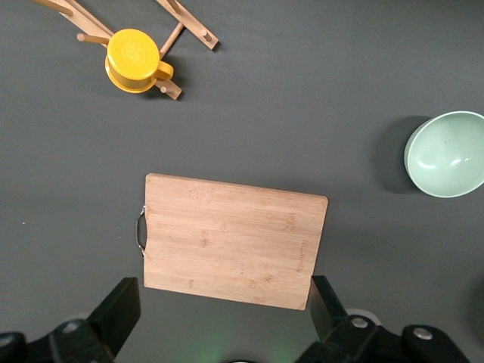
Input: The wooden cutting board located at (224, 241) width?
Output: 32.4 centimetres
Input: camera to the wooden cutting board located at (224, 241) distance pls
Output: 55.5 centimetres
